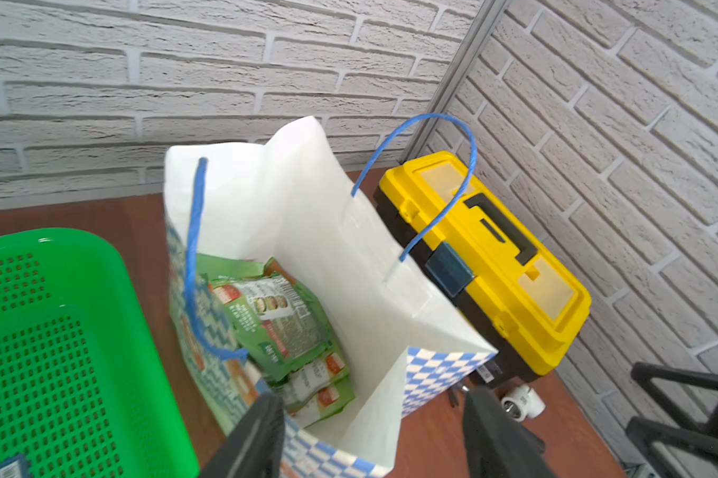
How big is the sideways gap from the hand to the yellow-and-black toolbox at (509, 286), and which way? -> That's 0.184m right.
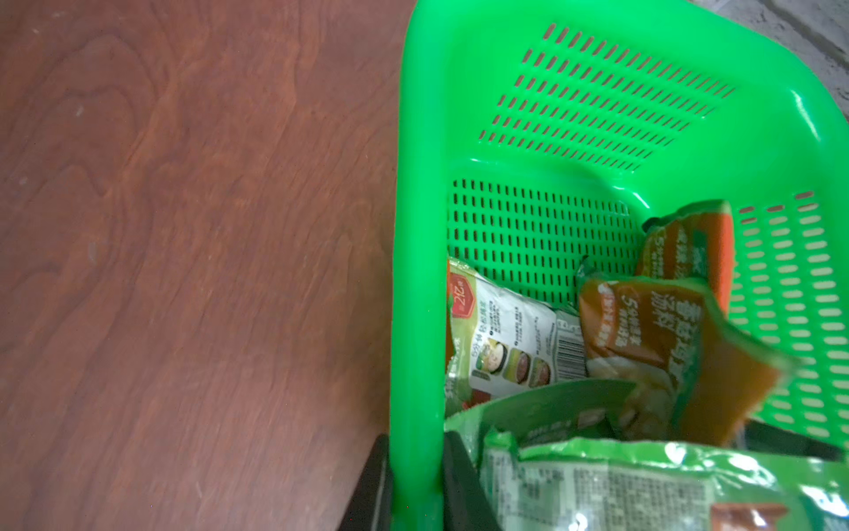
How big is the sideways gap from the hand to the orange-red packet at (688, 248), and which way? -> That's 0.152m right.
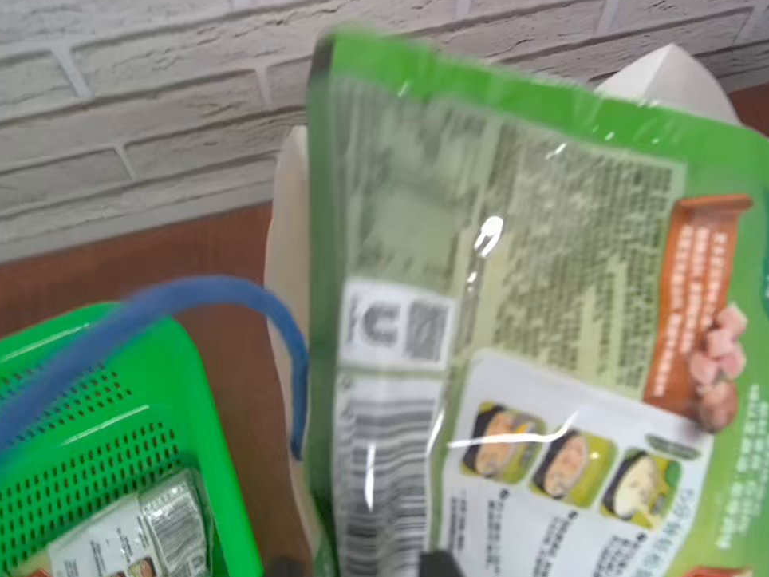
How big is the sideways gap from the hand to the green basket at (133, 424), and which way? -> That's 0.179m left.
